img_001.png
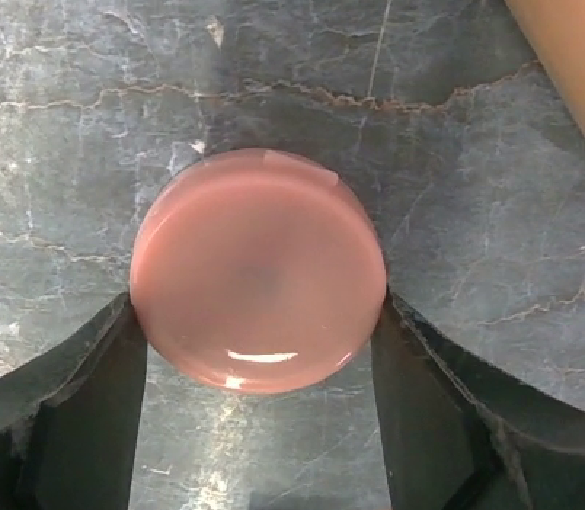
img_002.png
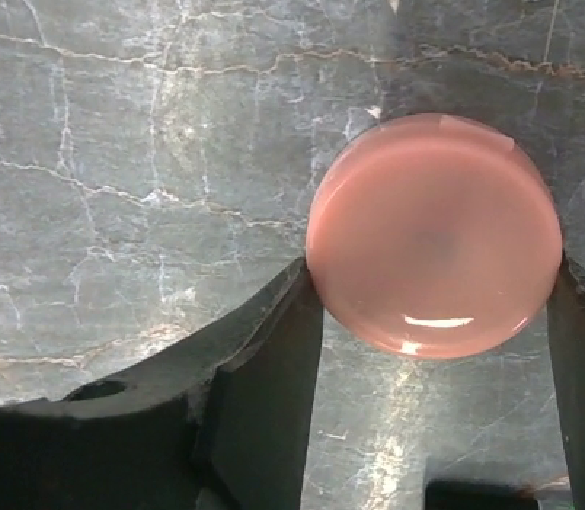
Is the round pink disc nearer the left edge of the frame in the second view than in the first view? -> no
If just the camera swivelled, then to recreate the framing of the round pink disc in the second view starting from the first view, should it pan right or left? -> left
